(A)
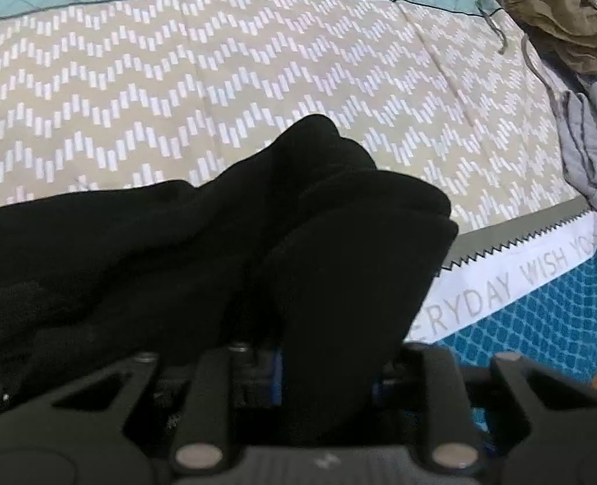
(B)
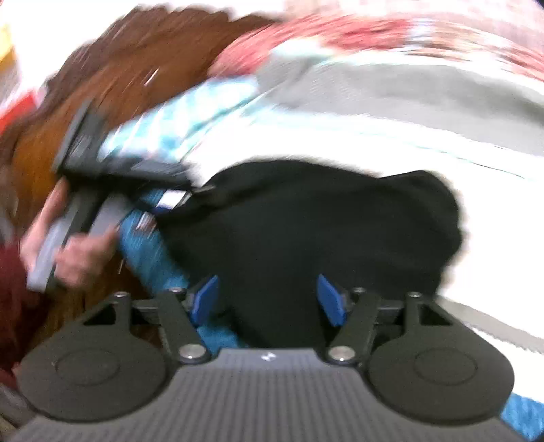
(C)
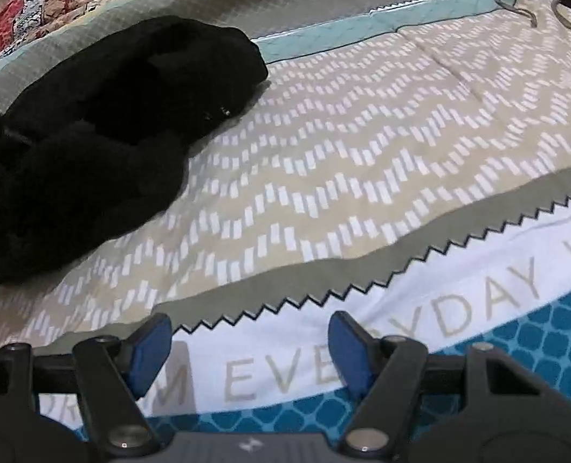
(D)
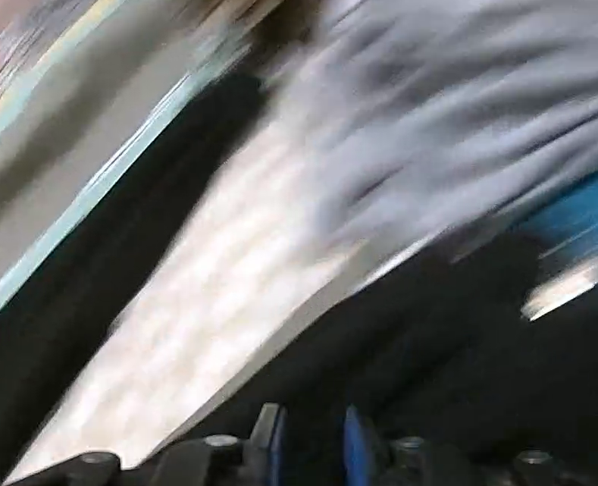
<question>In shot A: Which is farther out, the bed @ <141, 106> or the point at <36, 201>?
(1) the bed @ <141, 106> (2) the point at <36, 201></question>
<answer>(1)</answer>
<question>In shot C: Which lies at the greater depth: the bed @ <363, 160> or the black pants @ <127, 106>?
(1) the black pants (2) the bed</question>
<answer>(1)</answer>
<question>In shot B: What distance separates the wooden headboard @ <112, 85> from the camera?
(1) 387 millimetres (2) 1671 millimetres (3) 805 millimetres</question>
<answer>(3)</answer>
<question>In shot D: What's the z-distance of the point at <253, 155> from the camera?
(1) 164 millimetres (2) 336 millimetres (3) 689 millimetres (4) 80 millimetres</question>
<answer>(2)</answer>
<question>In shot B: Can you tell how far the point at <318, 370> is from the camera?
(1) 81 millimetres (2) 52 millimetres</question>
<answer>(2)</answer>
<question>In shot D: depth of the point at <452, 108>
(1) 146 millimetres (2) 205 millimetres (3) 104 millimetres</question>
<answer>(2)</answer>
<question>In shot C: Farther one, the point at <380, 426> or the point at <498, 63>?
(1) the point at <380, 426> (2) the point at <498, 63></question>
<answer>(2)</answer>
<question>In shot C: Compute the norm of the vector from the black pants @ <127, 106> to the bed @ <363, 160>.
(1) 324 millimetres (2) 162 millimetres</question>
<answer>(2)</answer>
